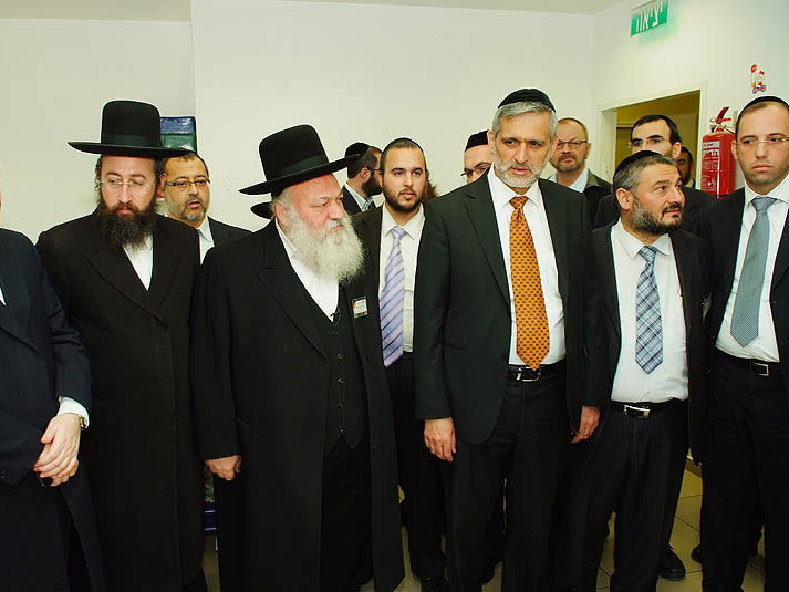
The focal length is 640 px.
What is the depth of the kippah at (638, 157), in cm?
194.0
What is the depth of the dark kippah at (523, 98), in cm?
176.0
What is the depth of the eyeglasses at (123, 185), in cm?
170.0
